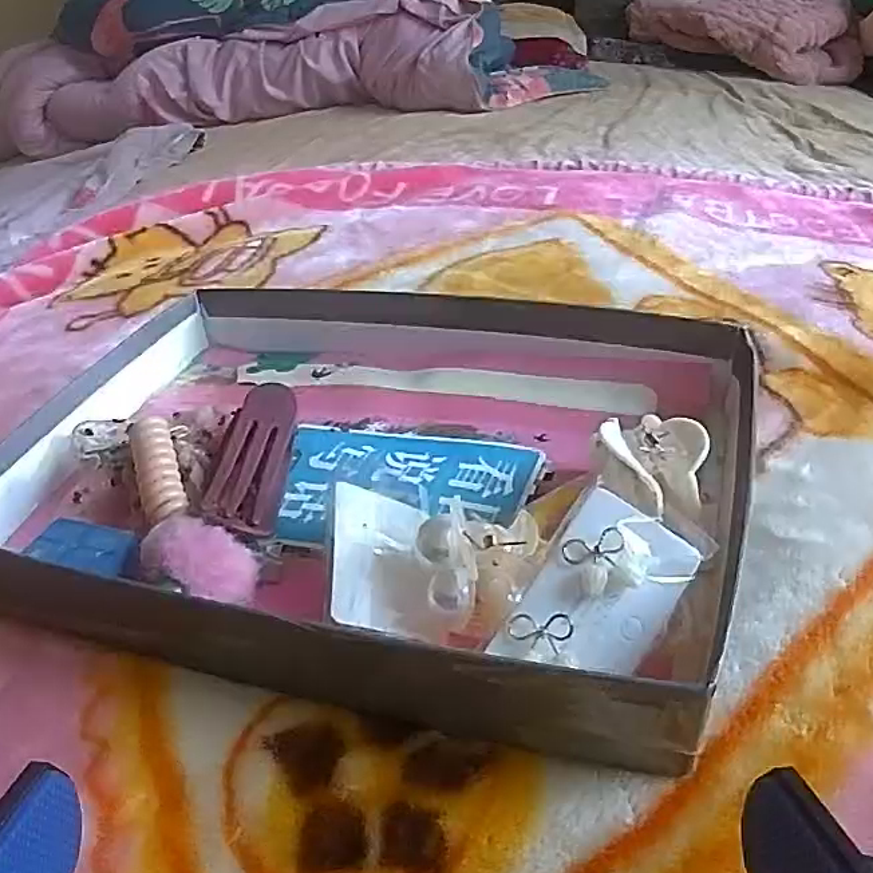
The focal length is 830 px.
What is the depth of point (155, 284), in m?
0.58
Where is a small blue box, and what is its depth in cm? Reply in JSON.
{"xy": [71, 541], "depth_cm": 29.4}
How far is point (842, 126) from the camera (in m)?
0.96
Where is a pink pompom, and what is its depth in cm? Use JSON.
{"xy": [190, 553], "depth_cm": 26.8}
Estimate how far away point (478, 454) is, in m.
0.35
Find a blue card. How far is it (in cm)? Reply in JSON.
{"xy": [414, 469], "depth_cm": 34.3}
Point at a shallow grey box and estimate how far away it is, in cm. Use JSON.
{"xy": [629, 722], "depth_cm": 21.1}
